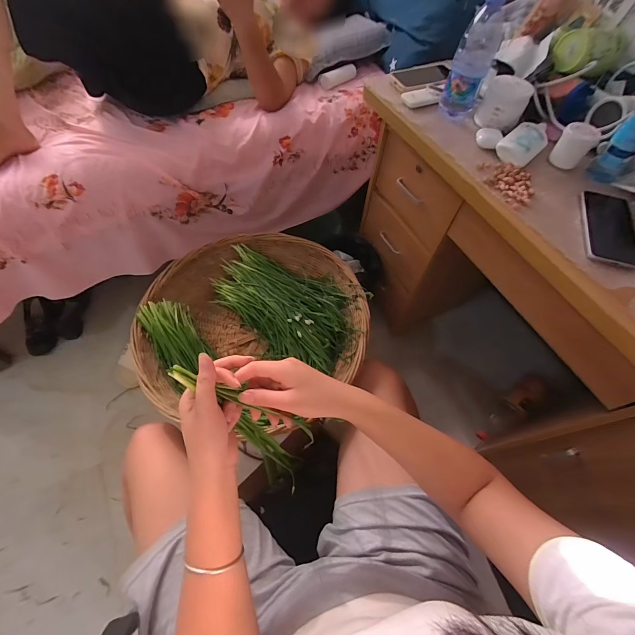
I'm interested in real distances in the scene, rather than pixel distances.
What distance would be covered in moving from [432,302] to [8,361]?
5.595 ft

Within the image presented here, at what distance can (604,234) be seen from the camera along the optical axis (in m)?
0.577

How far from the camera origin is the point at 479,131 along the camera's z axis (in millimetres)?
622

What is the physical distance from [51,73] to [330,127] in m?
0.923

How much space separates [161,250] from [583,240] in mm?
1041

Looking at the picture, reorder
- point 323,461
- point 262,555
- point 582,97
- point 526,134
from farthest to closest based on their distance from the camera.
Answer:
point 323,461 > point 582,97 > point 526,134 > point 262,555

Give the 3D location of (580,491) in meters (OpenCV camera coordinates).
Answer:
(0.589, 0.390, 0.714)

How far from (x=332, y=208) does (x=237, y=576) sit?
1.043 metres

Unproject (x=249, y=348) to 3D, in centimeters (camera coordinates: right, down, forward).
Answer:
(-15.3, 7.0, 71.8)

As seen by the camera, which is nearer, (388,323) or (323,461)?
(323,461)

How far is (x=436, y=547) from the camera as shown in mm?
481

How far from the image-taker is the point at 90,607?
828mm

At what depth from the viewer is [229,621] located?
33.6 centimetres

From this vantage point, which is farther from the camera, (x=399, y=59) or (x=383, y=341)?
(x=383, y=341)

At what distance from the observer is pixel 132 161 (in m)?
0.838

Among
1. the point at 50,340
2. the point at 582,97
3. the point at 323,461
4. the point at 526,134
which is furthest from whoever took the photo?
the point at 50,340

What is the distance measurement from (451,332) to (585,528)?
2.702 feet

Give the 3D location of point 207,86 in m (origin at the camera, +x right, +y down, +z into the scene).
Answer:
(-0.333, -0.702, 0.969)

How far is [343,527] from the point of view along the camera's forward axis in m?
0.519

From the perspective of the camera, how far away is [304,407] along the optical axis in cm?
35.7

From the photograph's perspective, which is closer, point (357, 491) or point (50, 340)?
point (357, 491)

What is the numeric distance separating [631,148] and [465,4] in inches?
25.76

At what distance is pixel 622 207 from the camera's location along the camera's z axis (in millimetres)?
548
